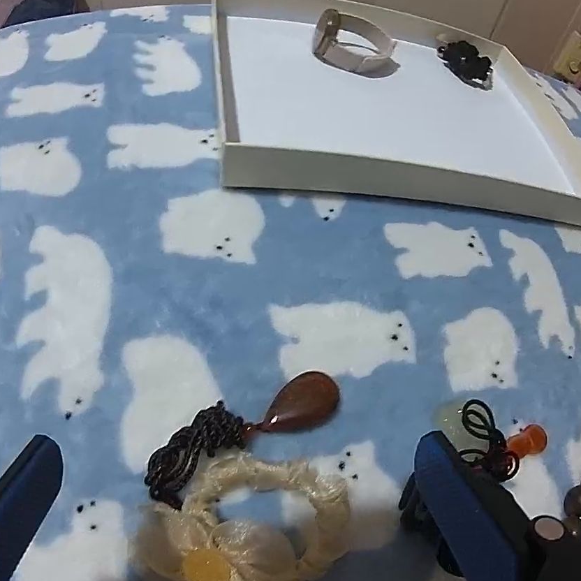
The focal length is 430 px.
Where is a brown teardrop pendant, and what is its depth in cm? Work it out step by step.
Position in the image: (308, 397)
Edges: (279, 432), (329, 376)
Size in pixels = √((329 − 279)² + (432 − 376)²) = 75 px
Physical size ≈ 3.4 cm
Depth = focal length × physical size ÷ size in pixels = 430 × 3.4 ÷ 75 = 19.5 cm
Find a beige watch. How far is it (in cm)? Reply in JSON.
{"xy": [335, 54], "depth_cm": 29.7}
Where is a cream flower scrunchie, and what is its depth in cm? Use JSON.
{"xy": [242, 568], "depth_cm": 13.8}
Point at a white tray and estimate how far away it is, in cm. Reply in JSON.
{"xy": [417, 133], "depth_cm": 28.7}
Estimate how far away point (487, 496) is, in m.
0.075
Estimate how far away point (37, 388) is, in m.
0.182
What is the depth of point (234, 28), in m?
0.325
